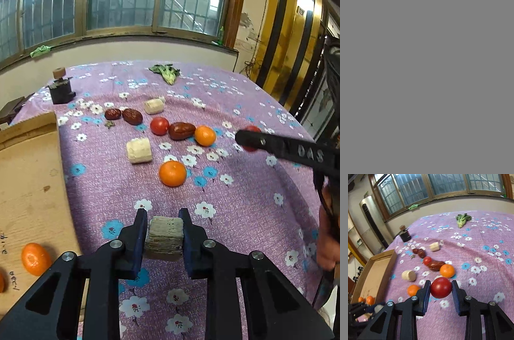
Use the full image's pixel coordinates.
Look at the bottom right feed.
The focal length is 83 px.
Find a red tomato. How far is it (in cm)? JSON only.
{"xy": [441, 287], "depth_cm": 10.3}
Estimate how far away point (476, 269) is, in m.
0.198
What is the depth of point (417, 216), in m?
1.346
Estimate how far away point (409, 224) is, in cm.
153.1
